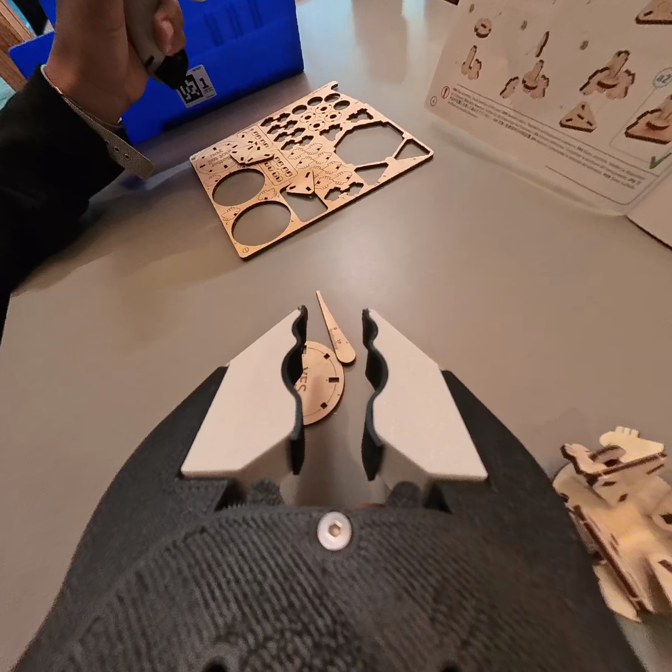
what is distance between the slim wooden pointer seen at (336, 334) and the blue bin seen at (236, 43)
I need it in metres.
0.357
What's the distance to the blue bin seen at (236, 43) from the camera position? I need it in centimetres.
30.6
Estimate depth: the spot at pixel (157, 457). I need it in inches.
2.6
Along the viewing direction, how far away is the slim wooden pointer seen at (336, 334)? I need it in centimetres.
18.1
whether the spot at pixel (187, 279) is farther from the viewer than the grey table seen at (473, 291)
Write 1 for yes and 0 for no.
1
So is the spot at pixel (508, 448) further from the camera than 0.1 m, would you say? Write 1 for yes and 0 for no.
0
